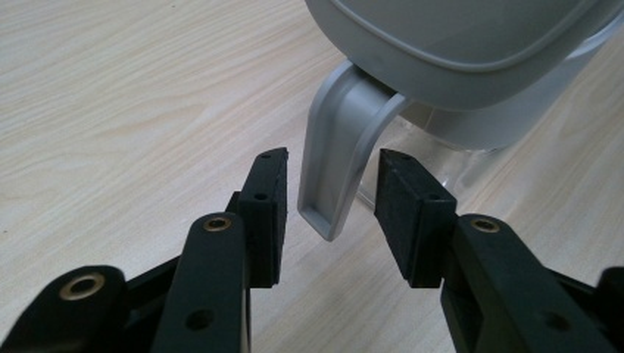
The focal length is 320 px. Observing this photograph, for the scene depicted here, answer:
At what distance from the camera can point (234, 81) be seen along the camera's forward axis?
8.72 inches

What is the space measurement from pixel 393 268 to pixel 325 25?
115mm

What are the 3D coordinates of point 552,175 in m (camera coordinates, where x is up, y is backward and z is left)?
(0.000, -0.189, -0.145)

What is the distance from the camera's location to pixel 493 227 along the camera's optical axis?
74 mm

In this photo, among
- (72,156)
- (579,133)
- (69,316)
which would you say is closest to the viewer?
(69,316)

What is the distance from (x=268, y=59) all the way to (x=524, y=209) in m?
0.193

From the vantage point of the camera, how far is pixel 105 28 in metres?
0.252

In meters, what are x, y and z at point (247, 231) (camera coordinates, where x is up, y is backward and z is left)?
(-0.014, -0.082, 0.016)

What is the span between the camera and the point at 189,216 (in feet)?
0.534

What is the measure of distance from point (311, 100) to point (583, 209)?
6.75 inches

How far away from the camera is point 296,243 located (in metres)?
0.157

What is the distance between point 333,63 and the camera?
0.237 metres

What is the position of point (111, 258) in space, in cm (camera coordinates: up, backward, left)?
(-3.9, -14.9, 9.4)

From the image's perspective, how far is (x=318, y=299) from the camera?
0.142 metres

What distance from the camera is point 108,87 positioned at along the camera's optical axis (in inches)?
8.41

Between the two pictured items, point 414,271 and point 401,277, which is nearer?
point 414,271

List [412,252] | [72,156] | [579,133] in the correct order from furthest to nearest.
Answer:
[579,133] → [72,156] → [412,252]

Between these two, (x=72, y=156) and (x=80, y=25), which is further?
(x=80, y=25)

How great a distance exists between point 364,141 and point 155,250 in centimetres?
12.1

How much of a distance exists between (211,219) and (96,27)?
0.264m

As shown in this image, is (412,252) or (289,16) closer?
(412,252)

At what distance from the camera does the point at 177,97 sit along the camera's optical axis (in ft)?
0.690

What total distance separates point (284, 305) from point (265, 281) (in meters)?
0.061
